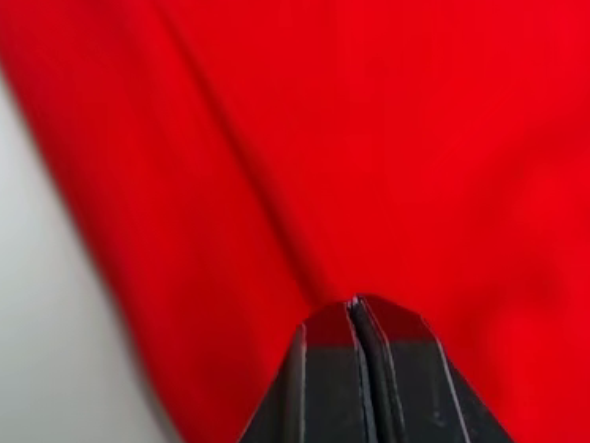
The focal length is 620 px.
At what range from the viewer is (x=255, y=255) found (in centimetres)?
15.2

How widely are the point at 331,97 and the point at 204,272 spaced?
6.7 cm

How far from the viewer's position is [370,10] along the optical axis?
0.200 m

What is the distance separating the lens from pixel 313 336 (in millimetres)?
78

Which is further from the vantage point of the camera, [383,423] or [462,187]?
[462,187]

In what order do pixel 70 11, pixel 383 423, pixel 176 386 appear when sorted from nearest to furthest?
pixel 383 423 < pixel 176 386 < pixel 70 11

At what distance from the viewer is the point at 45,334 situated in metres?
0.138

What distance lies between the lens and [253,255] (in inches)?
6.00

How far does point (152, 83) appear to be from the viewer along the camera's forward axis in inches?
6.84

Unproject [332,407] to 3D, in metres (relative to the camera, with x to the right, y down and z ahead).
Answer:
(0.004, 0.020, 0.064)

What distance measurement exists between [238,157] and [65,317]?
60 millimetres

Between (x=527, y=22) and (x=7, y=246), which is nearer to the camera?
(x=7, y=246)

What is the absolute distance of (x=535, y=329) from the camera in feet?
0.485

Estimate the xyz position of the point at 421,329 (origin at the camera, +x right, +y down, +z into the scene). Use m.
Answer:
(0.016, 0.014, 0.078)

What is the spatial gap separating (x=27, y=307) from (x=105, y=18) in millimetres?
88

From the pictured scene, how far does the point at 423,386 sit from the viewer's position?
0.067m

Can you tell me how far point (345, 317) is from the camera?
3.31 inches

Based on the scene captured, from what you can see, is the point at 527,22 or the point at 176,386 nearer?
the point at 176,386

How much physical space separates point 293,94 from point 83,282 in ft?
0.258

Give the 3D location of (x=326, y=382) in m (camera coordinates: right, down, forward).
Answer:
(0.004, 0.018, 0.068)

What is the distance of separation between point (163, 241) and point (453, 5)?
0.419 ft

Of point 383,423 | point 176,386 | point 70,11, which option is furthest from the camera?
point 70,11

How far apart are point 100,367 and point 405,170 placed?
0.306 feet
